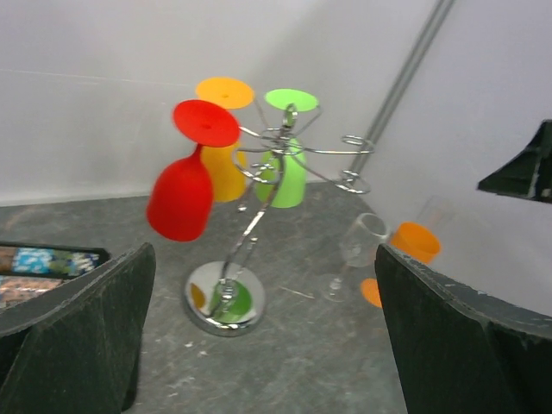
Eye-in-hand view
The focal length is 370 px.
the point at x=15, y=160 depth (from camera): 64.0cm
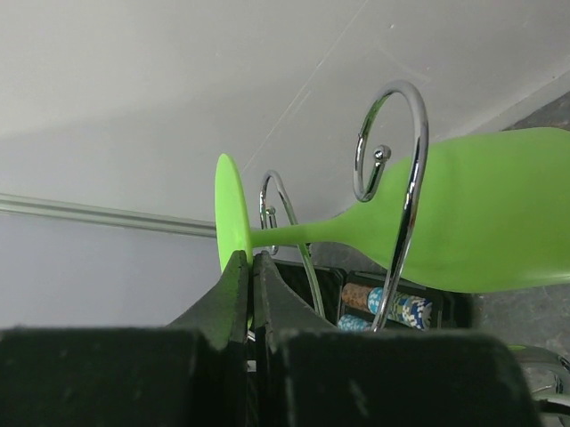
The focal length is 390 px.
the point at x=383, y=249 depth (from camera): 15.8cm
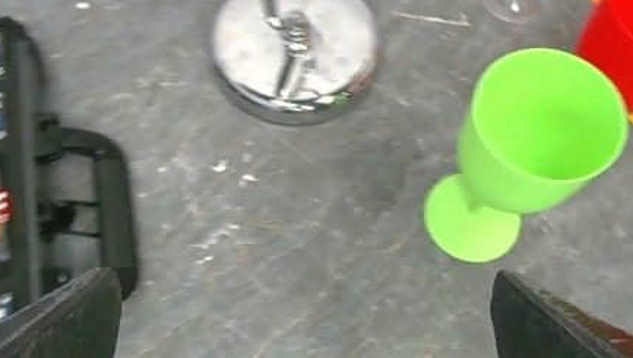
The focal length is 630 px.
the point at x=244, y=333 depth (from camera): 45.6cm
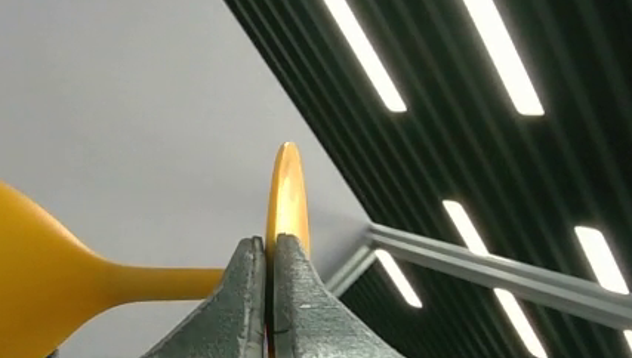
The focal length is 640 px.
the point at x=28, y=170 depth (from camera): 76.8cm
